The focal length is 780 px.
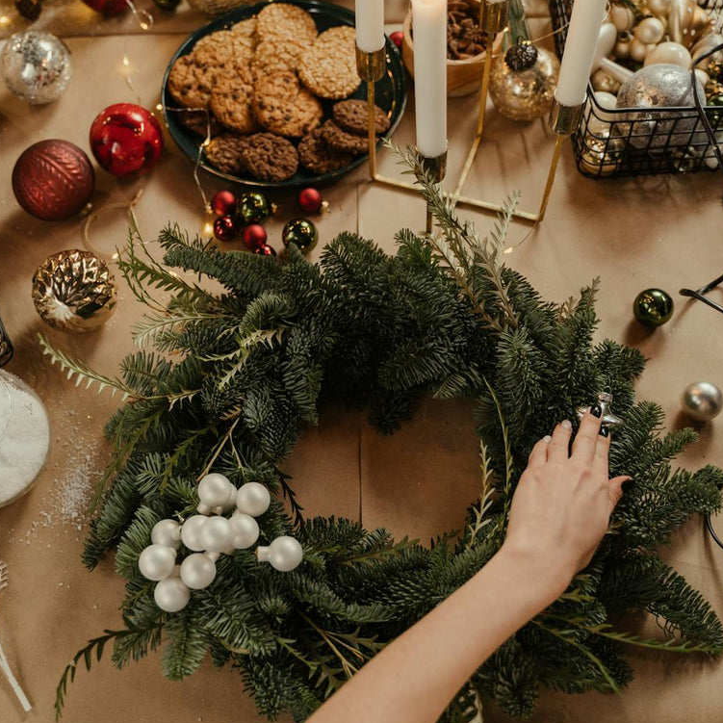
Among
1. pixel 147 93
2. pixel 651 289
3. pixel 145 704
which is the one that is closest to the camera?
pixel 145 704

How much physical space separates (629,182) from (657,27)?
0.74 feet

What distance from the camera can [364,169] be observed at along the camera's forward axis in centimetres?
112

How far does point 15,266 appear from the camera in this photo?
42.4 inches

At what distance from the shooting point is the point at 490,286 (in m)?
0.81

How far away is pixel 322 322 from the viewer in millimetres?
832

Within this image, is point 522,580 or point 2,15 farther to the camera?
point 2,15

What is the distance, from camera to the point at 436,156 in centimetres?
86

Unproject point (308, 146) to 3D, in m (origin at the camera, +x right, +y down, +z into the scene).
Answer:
(-0.07, -0.29, 1.07)

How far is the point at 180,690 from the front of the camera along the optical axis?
0.84 metres

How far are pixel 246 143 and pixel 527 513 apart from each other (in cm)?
65

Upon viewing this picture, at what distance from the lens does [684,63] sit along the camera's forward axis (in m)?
1.08

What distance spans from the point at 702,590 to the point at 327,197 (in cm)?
69

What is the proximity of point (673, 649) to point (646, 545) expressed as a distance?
0.33ft

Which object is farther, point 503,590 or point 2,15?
point 2,15

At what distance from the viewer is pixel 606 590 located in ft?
2.54

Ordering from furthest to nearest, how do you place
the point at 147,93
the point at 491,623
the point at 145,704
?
the point at 147,93 → the point at 145,704 → the point at 491,623

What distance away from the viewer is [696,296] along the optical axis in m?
1.01

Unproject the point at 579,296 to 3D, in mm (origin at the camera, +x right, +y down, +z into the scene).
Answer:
(284, -85, 1018)

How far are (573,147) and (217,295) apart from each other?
1.78 ft

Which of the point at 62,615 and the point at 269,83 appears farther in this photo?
the point at 269,83

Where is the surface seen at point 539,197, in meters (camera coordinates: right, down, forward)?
(0.25, -0.23, 1.10)

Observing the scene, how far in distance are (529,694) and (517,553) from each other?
13cm
